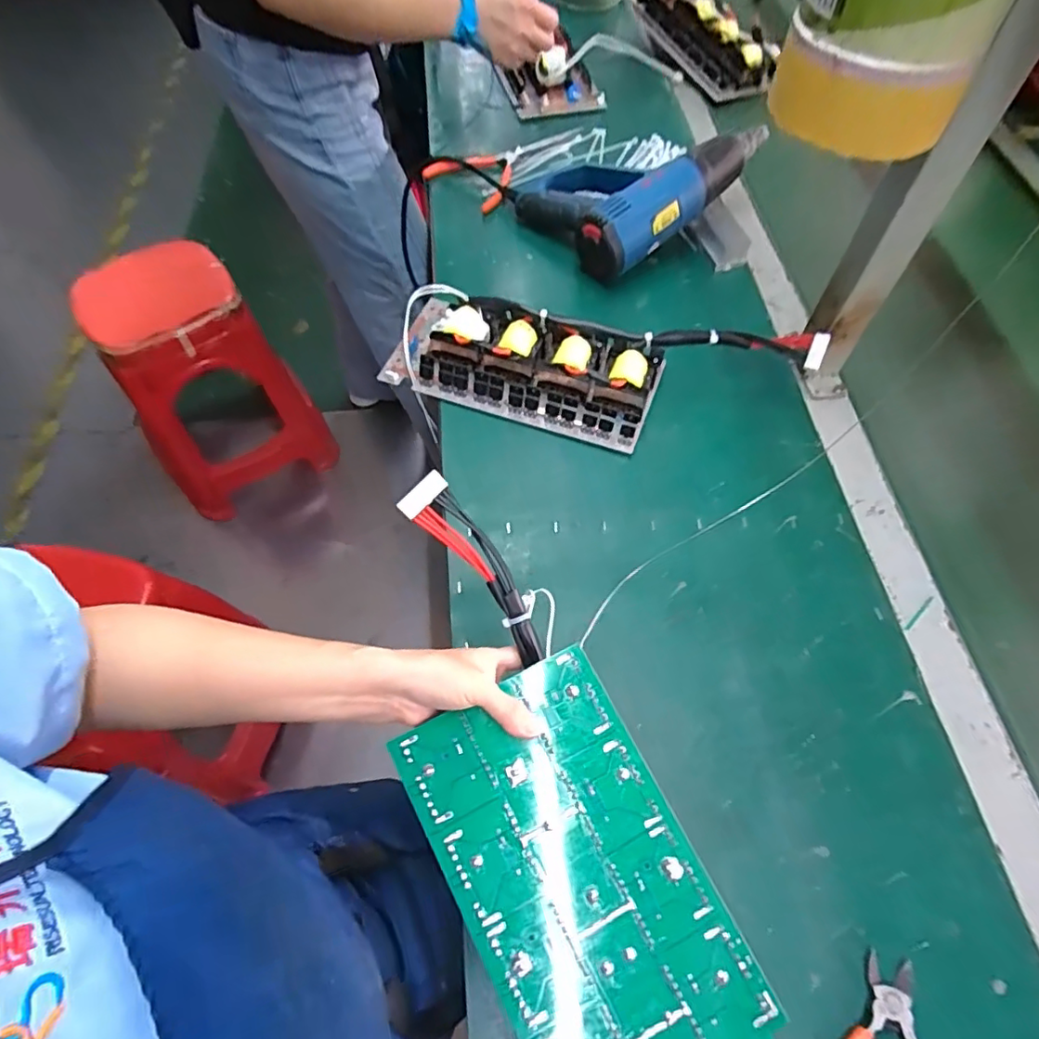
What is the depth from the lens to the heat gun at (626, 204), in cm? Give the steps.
Edge pixels: (513, 198), (765, 141)
True size across the view ≈ 33.2 cm
Size in the image = √((765 − 513)² + (198 − 141)²) = 258 px
Focal length ≈ 580 px
Depth = focal length × true size ÷ size in the image = 580 × 33.2 ÷ 258 = 74.6 cm
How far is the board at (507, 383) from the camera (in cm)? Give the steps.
Edge pixels: (407, 329), (653, 402)
True size across the view ≈ 27.6 cm
Size in the image = √((653 − 407)² + (402 − 329)²) = 257 px
Depth = focal length × true size ÷ size in the image = 580 × 27.6 ÷ 257 = 62.3 cm
